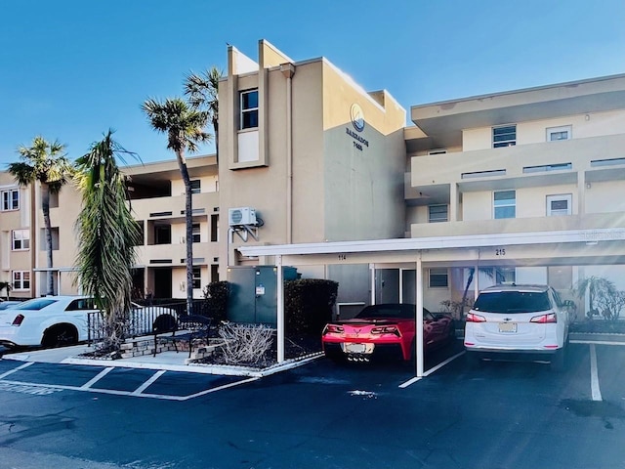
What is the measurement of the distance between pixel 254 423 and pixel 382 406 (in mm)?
1899

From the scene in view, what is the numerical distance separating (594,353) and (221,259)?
12137 millimetres

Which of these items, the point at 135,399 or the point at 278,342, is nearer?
the point at 135,399

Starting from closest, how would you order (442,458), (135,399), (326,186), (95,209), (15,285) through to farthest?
(442,458) < (135,399) < (95,209) < (326,186) < (15,285)

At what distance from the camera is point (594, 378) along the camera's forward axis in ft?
31.5

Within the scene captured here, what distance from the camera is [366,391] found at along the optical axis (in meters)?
8.89

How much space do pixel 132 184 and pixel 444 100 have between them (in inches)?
749

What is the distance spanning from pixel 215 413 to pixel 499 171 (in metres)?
15.5

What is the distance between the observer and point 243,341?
37.6 feet

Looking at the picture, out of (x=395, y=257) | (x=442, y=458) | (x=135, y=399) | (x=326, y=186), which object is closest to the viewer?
(x=442, y=458)

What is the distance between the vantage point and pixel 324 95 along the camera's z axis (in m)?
18.5

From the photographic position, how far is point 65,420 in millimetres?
7523

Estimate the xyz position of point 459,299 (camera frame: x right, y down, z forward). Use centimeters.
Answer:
(591, 261, 2188)

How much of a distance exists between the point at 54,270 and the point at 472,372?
24.3m

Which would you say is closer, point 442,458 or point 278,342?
point 442,458

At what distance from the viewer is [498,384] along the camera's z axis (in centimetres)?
923

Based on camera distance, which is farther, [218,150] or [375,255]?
[218,150]

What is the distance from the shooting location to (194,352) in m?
12.0

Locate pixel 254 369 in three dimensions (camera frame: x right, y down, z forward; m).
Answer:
(-1.13, 2.63, 10.57)

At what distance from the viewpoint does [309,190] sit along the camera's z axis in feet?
60.4

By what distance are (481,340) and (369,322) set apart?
86.4 inches

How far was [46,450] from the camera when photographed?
20.4ft

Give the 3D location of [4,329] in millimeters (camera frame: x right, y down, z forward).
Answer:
(-7928, 2450, 14008)
